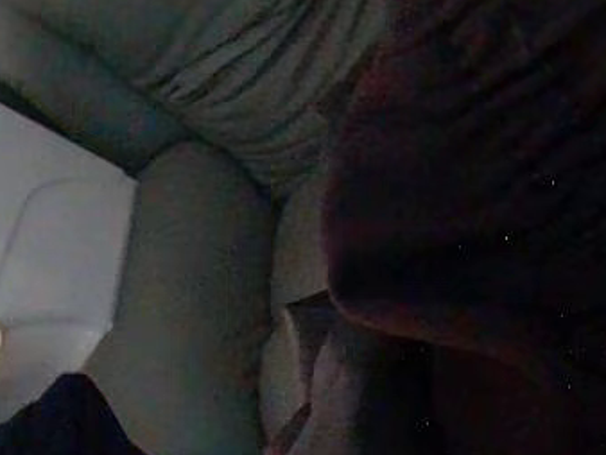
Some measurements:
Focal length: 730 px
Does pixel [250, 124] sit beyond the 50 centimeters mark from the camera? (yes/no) yes
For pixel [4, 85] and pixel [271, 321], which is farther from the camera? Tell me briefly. That would be pixel [4, 85].
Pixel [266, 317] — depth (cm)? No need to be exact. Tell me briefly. Roughly 78 centimeters from the viewpoint.
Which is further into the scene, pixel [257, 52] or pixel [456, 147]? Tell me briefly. Pixel [257, 52] is further.
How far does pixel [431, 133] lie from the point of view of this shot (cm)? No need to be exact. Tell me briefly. Estimated at 7 centimeters.
